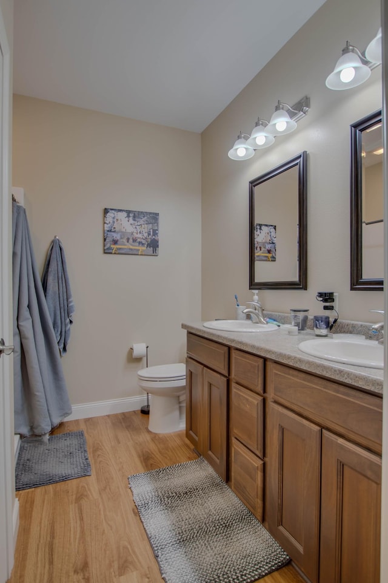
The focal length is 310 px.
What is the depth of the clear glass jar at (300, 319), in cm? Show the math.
Edge pixels: (300, 308), (300, 330)
Actual size ≈ 12.4 cm
Apparent size = 330 − 308 = 22 px
Depth = focal length × actual size / apparent size = 310 × 12.4 / 22 = 174.7 cm
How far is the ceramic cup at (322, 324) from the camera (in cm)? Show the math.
Edge pixels: (321, 315), (321, 336)
Actual size ≈ 10.7 cm
Apparent size = 336 − 315 = 21 px
Depth = focal length × actual size / apparent size = 310 × 10.7 / 21 = 158.0 cm
